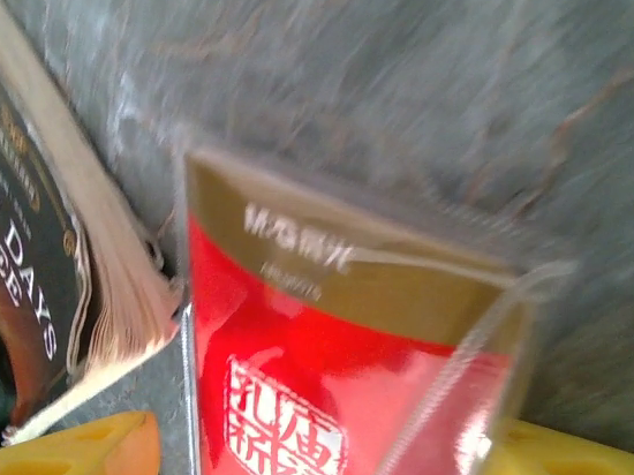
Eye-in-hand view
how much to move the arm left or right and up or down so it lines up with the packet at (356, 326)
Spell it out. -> right one centimetre, up three centimetres
